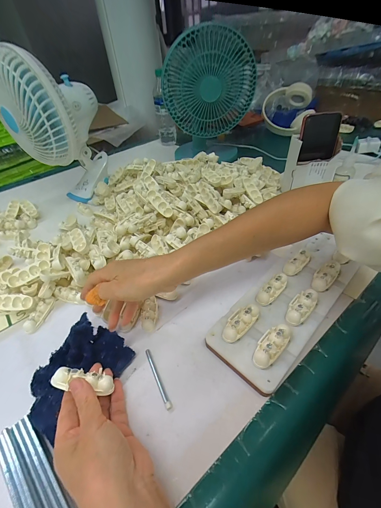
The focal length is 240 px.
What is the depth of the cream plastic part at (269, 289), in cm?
35.3
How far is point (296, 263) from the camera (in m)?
0.38
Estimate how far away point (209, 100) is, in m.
0.57
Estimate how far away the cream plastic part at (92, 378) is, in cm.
25.9
